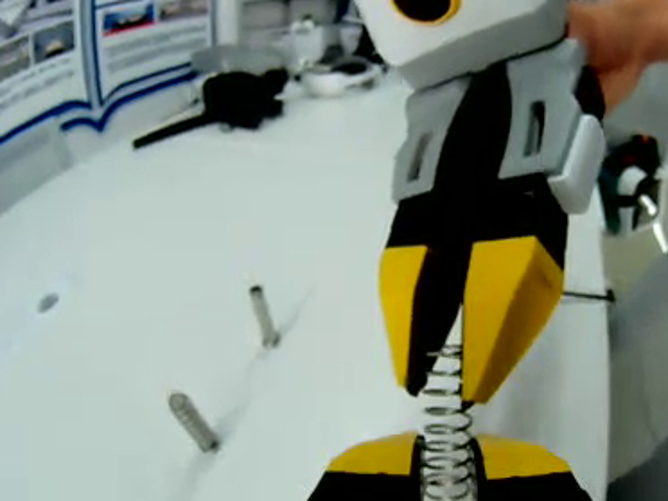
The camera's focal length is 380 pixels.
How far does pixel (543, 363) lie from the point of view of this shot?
I'd say 10.3 inches.

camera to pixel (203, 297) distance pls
That's 14.8 inches.

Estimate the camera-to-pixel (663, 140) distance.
I'd say 30.3 inches.

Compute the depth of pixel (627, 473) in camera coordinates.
Roughly 7.0 inches.

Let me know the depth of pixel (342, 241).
It's 17.2 inches away.

